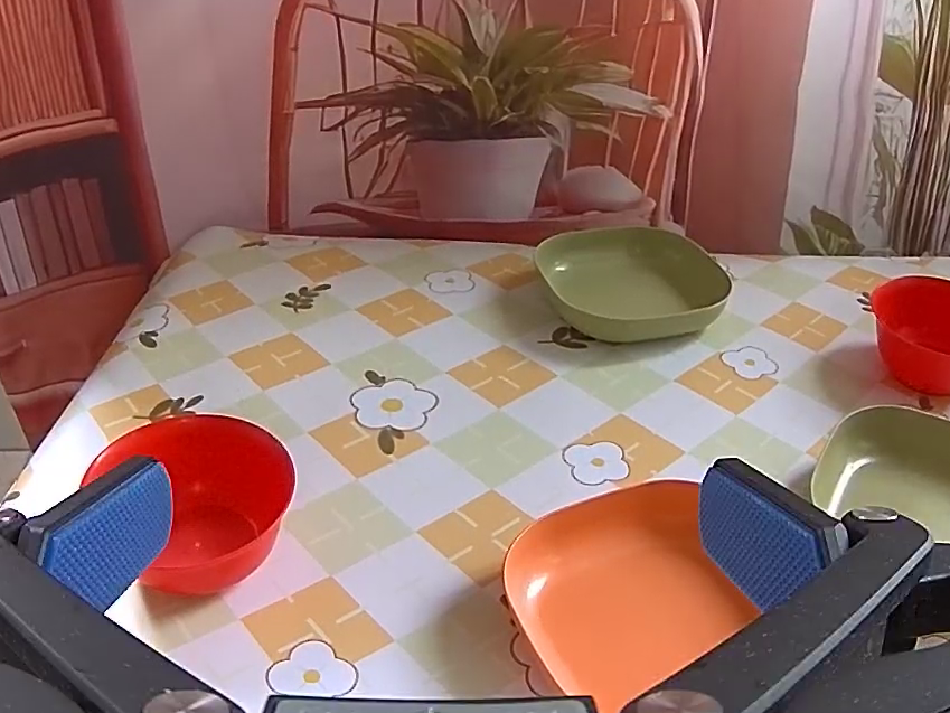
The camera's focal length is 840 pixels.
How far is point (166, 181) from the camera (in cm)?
80.3
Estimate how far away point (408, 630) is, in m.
0.40
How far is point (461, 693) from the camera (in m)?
0.36
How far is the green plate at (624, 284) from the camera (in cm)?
69.4
